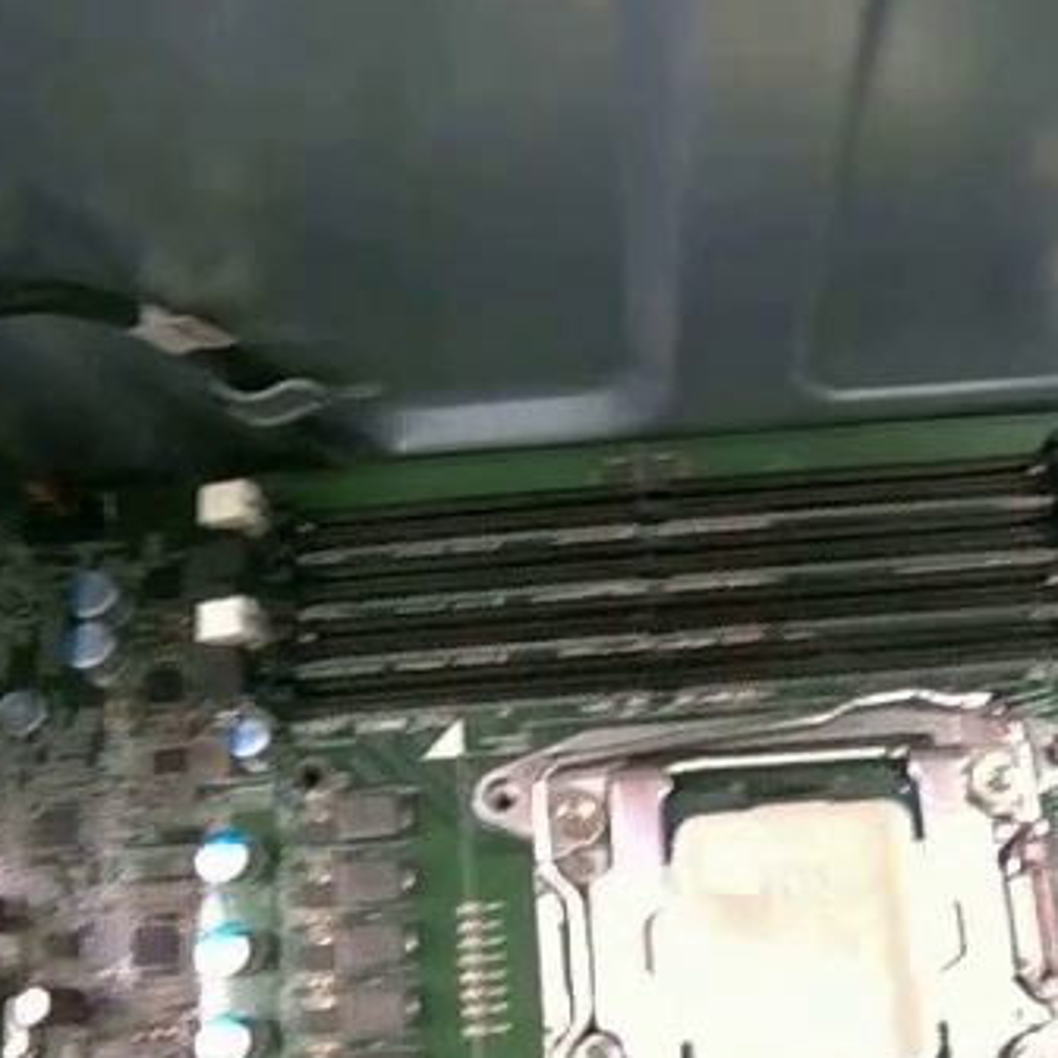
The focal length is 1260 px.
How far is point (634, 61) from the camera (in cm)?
14.0
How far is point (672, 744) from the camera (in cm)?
20.9
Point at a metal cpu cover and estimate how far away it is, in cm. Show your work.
Position in the image: (807, 952)
Edges: (542, 967), (1055, 906)
Span in the image = sqrt((1055 - 542)^2 + (967 - 906)^2) = 517 px
Real span: about 8.3 cm
Depth = focal length * real span / span in the image = 1260 * 8.3 / 517 = 20.2 cm
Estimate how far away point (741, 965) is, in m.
0.197
